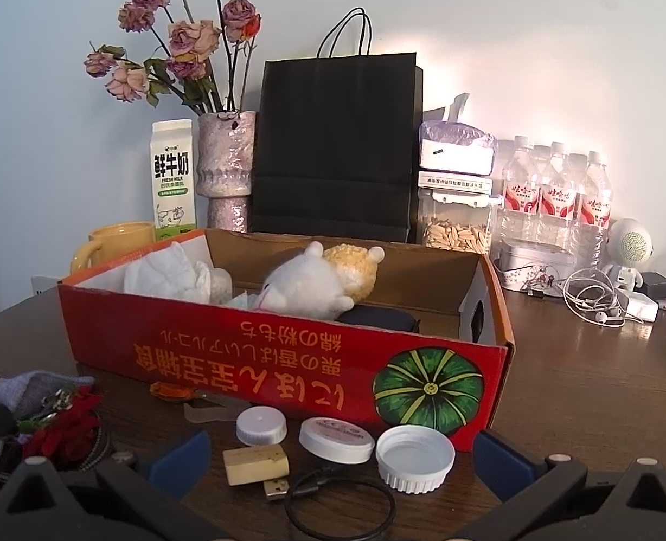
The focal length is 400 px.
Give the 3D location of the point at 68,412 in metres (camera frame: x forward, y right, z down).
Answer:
(0.172, -0.143, 0.069)

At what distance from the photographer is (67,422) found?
0.552 feet

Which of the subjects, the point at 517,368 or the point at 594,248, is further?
the point at 594,248

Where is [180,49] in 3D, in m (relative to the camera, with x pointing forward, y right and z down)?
(0.520, -0.228, -0.347)

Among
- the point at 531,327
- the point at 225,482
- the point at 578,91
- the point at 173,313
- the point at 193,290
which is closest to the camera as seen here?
the point at 225,482

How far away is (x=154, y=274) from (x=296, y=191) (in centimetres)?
34.3

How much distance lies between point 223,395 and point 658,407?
34.6 cm

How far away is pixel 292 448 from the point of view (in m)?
0.21

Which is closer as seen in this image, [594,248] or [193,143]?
[594,248]

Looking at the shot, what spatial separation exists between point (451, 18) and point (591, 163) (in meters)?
0.34

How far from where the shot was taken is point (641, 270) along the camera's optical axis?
0.56m

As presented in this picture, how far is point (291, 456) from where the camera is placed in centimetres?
20.4

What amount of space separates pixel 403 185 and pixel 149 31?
0.72 meters

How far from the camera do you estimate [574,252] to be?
0.57 metres

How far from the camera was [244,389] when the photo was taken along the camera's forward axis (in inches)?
9.34

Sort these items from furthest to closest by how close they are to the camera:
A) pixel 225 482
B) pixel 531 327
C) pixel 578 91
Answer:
1. pixel 578 91
2. pixel 531 327
3. pixel 225 482

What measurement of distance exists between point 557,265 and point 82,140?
1.11 m

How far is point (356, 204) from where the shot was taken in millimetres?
598

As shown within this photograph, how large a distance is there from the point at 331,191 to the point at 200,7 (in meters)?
0.55

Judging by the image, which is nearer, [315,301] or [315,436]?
[315,436]

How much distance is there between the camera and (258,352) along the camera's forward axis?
225 mm

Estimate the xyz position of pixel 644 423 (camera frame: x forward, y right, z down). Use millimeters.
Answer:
(225, 240, 106)

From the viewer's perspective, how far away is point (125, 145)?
0.85m
